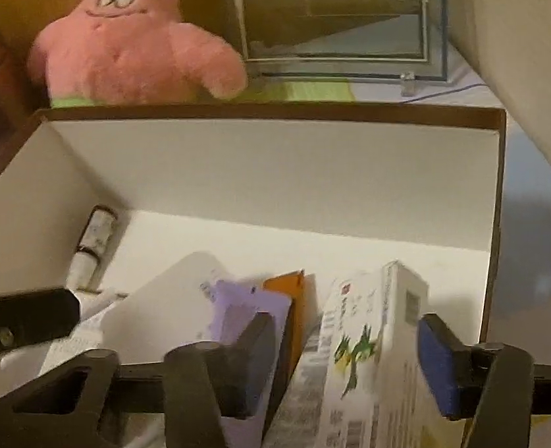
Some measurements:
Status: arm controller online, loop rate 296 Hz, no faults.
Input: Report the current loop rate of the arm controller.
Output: 296 Hz
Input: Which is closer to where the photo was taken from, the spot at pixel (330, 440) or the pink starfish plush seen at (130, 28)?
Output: spot at pixel (330, 440)
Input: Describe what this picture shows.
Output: A white-walled box or drawer with a brown rim holds a small bottle-like item, a purple item, an orange item and white packages, with a pink plush toy behind it and dark gripper parts in the foreground.
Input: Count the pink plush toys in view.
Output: There is one pink plush toy.
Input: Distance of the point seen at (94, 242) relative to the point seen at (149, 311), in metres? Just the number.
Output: 0.134
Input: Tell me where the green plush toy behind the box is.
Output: The plush is pink, not green; it's at the top left.
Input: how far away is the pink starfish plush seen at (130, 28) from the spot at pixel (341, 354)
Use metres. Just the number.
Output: 0.329
